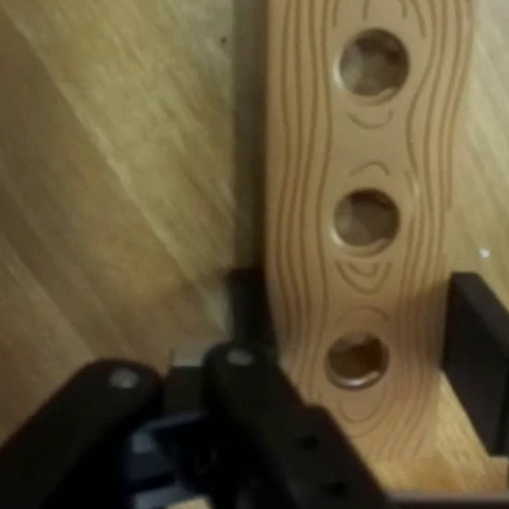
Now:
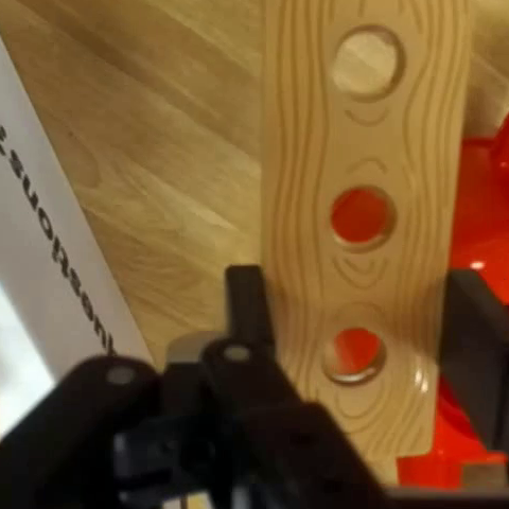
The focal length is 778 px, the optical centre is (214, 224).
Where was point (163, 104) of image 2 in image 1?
[60, 344]
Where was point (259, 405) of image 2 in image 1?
on the gripper
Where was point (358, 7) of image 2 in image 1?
moved
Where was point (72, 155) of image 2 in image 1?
out of view
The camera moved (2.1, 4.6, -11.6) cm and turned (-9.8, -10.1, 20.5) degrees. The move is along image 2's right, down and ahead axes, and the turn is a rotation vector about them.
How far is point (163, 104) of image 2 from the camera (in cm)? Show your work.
Same point in image 1: (60, 344)
Lens distortion: small
With the camera's turn undone = (60, 344) rotated by (9.8, 10.1, -20.5) degrees = (225, 232)
Shift in y = 232 - 104 = 128 px
Pixels from centre = 232 - 224 = 8 px
Depth = (focal length * move down - pixels from centre * move ahead) / shift = (778 * 4.6 - 8 * (-11.6)) / 128 = (3578.8 - (-92.8)) / 128 = 3671.6 / 128 = 28.7 cm
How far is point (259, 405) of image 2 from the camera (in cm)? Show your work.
Same point in image 1: it moves with the camera, so can't triangulate
Estimated depth ~ 10.7 cm
